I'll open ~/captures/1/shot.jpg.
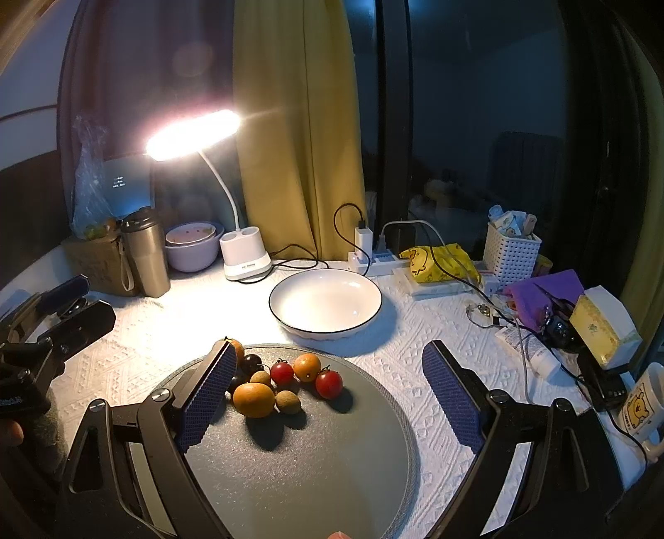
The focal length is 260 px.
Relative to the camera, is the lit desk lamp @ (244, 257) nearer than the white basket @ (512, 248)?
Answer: No.
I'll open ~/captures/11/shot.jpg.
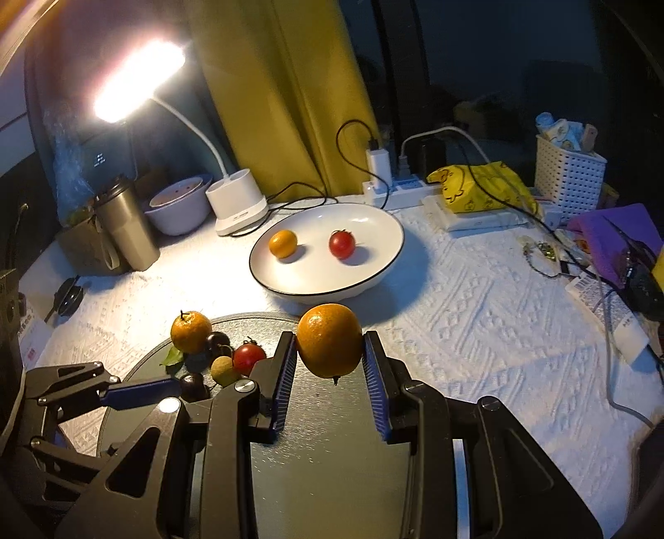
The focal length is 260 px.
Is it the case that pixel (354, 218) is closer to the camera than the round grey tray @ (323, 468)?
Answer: No.
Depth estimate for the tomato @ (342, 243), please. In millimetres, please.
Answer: 278 mm.
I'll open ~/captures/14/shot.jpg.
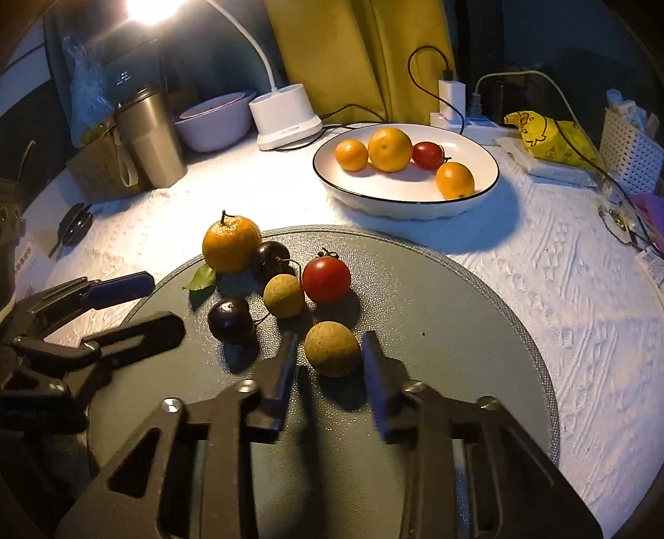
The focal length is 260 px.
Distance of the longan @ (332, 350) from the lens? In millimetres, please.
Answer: 109 mm.
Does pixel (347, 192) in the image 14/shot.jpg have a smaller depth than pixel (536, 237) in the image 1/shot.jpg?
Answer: Yes.
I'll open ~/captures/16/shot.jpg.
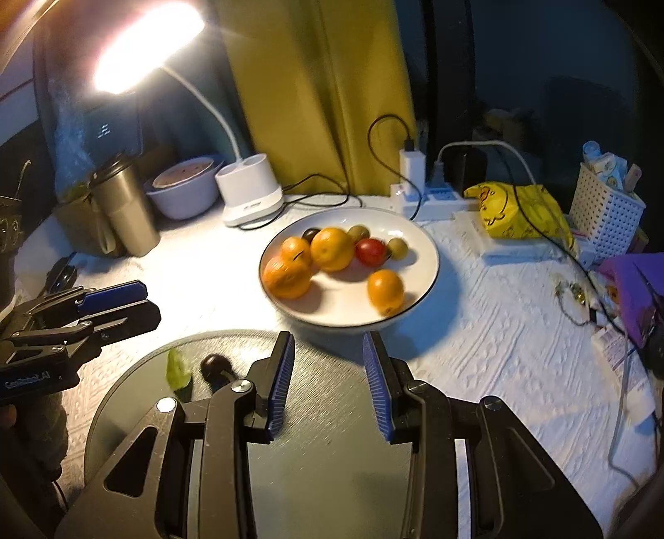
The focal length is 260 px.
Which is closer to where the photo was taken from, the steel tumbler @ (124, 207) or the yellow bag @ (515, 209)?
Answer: The yellow bag.
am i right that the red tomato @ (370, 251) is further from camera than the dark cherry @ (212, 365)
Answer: Yes.
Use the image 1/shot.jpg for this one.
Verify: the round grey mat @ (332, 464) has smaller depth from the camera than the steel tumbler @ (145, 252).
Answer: Yes.
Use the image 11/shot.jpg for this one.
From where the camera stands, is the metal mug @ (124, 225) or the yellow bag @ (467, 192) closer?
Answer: The yellow bag.
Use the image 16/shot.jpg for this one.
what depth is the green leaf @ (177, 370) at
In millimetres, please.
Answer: 192 mm.
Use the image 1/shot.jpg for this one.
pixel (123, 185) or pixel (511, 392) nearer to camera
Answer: Pixel (511, 392).
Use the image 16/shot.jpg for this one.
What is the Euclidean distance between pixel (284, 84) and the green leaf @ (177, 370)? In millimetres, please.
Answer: 365 mm.
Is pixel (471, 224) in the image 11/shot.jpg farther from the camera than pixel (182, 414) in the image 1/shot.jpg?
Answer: Yes.
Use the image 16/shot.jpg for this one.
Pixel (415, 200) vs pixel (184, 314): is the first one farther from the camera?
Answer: Yes.
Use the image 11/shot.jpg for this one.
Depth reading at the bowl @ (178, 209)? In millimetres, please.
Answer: 390 mm.
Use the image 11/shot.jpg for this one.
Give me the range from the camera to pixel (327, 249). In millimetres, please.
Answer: 310 mm.
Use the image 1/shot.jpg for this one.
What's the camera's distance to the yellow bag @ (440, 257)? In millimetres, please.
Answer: 435 mm.
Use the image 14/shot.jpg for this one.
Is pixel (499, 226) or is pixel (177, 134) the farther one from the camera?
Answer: Pixel (177, 134).
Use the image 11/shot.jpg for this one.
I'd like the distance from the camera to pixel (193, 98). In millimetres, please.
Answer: 315 mm.
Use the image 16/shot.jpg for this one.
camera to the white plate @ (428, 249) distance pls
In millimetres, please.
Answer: 245 mm.
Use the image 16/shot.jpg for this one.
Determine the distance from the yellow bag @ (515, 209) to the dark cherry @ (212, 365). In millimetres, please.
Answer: 329 mm.
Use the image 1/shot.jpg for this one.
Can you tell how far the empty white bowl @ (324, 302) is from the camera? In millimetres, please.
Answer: 427 mm.
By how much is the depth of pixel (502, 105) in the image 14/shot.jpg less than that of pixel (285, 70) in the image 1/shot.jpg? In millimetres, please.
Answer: 110 mm.
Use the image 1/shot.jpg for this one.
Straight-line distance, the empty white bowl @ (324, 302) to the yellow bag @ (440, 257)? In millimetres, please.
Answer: 223 mm.
